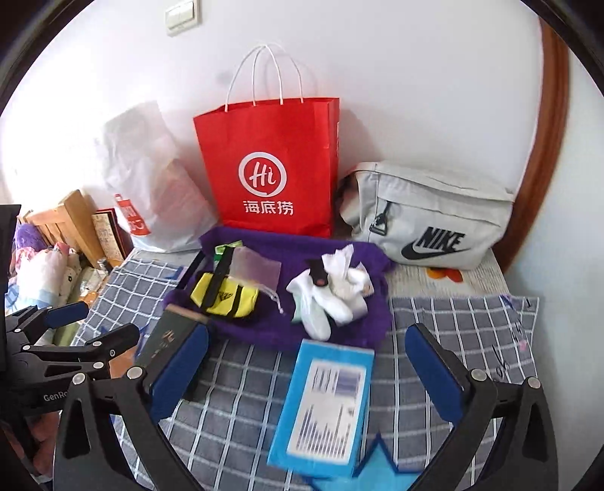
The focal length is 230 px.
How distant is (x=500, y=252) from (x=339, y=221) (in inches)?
19.09

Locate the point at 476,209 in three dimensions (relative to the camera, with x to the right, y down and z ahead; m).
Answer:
(0.306, -0.087, 0.333)

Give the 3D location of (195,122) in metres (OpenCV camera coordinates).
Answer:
(-0.189, -0.228, 0.313)

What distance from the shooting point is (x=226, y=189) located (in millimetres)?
403

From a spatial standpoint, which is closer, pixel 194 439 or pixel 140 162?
pixel 194 439

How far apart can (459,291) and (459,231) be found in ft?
0.372

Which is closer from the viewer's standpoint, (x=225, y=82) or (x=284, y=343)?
(x=284, y=343)

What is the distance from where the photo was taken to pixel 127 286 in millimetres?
394

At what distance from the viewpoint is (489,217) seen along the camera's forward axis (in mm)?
333

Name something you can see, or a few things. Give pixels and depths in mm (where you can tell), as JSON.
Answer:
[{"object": "blue box", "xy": [324, 407], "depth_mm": 207}, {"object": "wall switch", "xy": [181, 14]}]

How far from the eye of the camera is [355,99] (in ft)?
1.177

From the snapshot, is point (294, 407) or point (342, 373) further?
point (342, 373)

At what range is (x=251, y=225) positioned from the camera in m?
0.454

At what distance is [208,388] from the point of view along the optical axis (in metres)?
0.267

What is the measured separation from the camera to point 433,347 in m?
0.082

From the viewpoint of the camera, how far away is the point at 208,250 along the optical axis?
1.414 feet

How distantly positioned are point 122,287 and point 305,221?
1.390 feet

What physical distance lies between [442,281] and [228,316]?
384 mm
